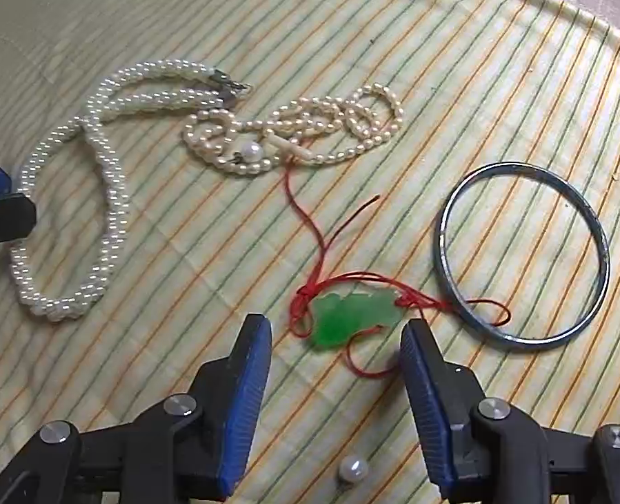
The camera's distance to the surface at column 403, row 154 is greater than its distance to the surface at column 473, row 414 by 0.08 m.
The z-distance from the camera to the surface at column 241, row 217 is 0.16 m.
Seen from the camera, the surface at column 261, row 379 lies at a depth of 0.11 m.
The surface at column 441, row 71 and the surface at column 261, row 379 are 0.14 m apart.
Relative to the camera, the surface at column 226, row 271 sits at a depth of 0.15 m.
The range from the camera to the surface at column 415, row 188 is 0.15 m.
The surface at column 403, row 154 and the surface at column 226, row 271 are 0.08 m apart.
